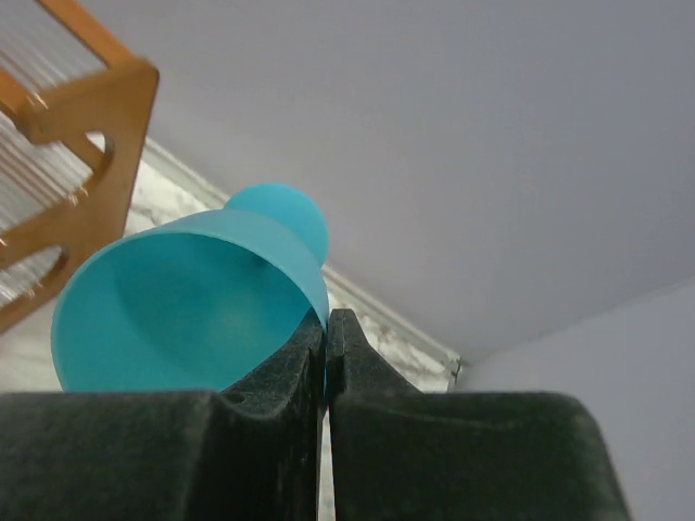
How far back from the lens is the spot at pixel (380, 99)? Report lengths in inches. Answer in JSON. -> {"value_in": 19.1}
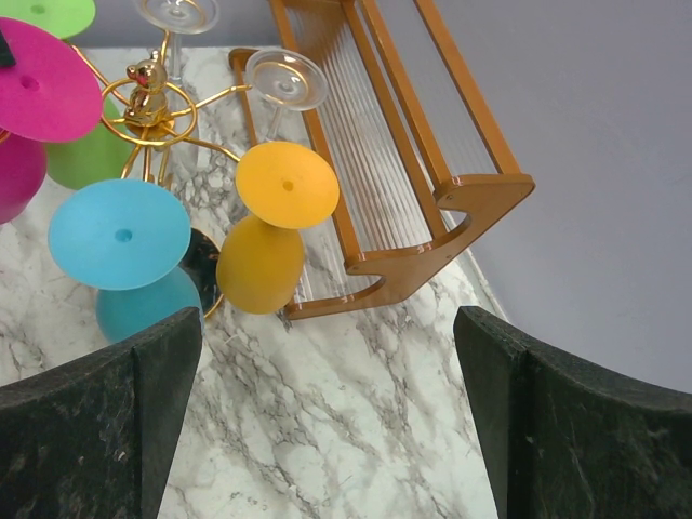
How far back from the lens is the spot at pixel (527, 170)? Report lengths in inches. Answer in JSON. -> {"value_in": 24.6}
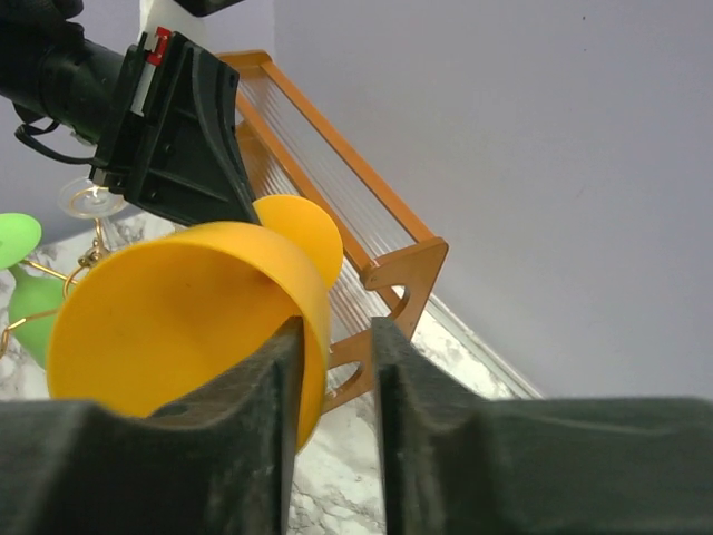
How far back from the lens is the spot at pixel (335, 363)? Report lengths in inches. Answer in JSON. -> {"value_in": 21.1}
